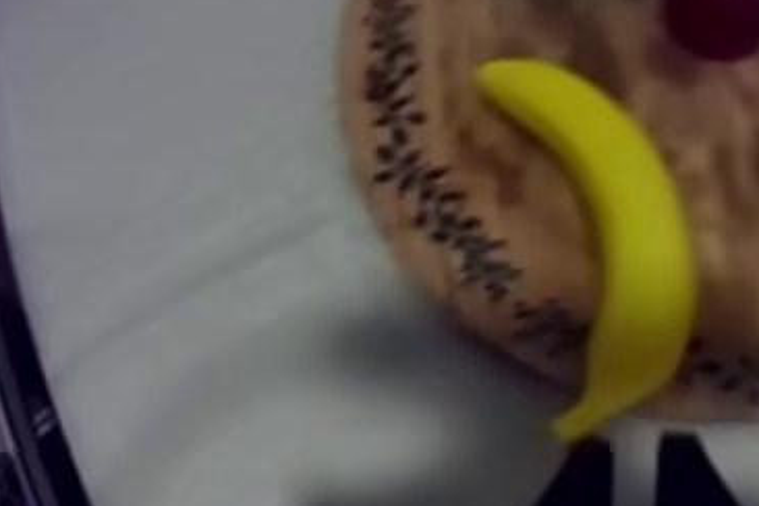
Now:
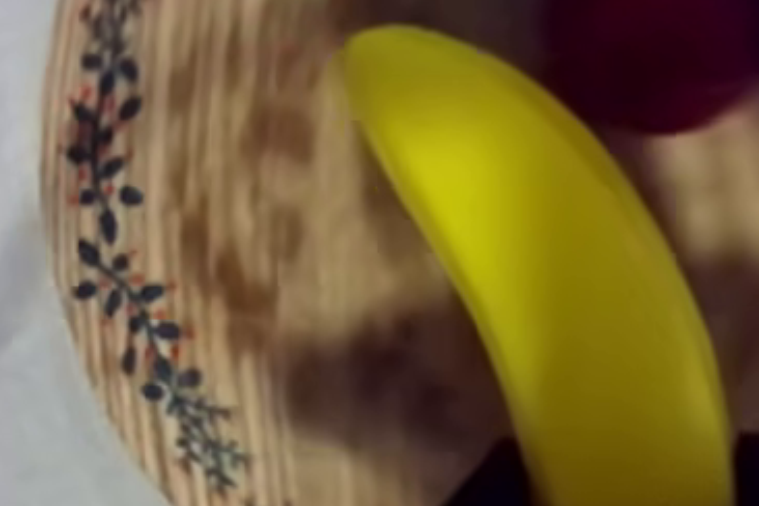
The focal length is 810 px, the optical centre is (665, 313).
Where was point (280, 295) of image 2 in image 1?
[526, 172]
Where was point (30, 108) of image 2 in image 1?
[312, 84]
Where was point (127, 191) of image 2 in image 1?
[406, 121]
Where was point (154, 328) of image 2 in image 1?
[431, 204]
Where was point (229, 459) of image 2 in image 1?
[493, 285]
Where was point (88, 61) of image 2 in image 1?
[367, 48]
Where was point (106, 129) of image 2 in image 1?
[387, 86]
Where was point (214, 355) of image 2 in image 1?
[480, 216]
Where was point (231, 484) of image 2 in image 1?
[495, 304]
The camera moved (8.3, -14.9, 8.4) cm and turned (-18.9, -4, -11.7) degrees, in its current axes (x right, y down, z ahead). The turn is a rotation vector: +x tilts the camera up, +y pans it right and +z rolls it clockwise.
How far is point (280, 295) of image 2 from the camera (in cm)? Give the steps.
In image 1: (526, 172)
Lens distortion: too large to triangulate
Estimated depth ≈ 18.2 cm
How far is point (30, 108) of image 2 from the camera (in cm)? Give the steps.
In image 1: (312, 84)
Lens distortion: too large to triangulate
Estimated depth ≈ 16.5 cm
